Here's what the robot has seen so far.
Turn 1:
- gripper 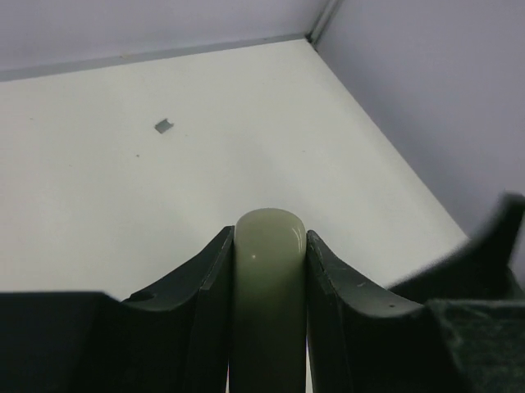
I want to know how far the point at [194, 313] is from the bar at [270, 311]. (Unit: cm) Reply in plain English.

Roughly 4.6 cm in a straight line.

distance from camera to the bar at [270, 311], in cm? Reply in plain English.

Somewhere near 10.8 cm.

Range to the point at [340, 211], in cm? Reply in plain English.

That's 49.5 cm.

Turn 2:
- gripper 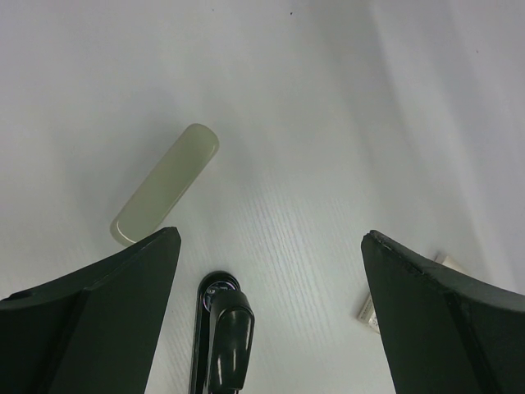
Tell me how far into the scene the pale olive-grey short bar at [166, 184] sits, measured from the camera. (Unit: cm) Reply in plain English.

Depth: 22.9 cm.

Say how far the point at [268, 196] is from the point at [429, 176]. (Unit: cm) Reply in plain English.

19.5 cm

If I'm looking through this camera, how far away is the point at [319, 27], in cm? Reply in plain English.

32.9 cm or so.

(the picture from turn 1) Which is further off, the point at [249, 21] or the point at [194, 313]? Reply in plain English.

Looks like the point at [249, 21].

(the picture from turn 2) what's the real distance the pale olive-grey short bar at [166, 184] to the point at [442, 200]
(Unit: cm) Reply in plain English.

The distance is about 30.7 cm.

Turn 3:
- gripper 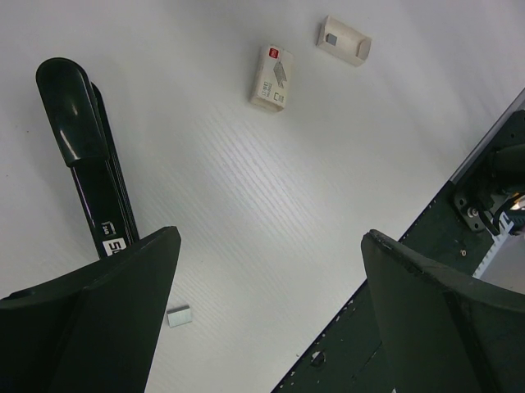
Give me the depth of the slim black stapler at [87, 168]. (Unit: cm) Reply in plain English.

Estimated at 20.3 cm.

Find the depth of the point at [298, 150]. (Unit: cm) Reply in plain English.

Its depth is about 32.2 cm.

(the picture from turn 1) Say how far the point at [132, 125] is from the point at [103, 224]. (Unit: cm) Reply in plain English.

Roughly 15.2 cm.

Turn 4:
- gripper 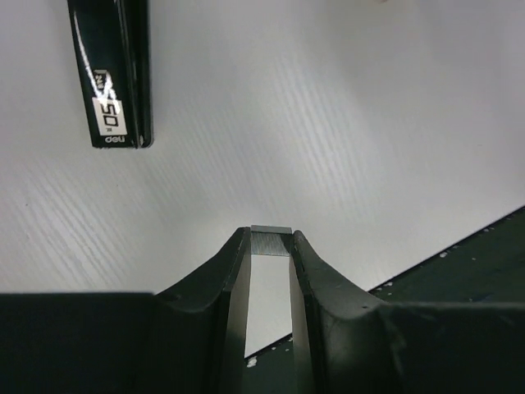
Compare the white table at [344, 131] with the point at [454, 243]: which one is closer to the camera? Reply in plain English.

The white table at [344, 131] sits closer.

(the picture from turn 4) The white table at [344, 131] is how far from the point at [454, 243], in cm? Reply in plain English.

Best guess: 14.5 cm.

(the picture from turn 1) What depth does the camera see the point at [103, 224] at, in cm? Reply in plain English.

Close to 36.8 cm.

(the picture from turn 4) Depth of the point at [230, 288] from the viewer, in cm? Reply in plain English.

About 8.5 cm.

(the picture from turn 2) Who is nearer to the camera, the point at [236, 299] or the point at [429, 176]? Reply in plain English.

The point at [236, 299] is closest.

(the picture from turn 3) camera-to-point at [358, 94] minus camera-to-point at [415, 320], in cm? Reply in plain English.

That's about 25.7 cm.

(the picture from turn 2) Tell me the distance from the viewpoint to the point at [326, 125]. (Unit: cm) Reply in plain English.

Around 32.4 cm.

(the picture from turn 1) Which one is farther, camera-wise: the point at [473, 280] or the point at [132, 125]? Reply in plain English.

The point at [132, 125] is further.

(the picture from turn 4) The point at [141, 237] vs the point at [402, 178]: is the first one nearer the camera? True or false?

true

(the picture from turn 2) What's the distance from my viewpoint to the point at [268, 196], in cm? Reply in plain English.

29.9 cm from the camera.

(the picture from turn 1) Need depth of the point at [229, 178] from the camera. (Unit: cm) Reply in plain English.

Around 45.6 cm.

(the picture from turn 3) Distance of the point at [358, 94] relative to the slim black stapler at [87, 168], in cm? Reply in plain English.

The distance is about 27.9 cm.

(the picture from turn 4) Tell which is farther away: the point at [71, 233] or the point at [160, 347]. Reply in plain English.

I think the point at [71, 233].

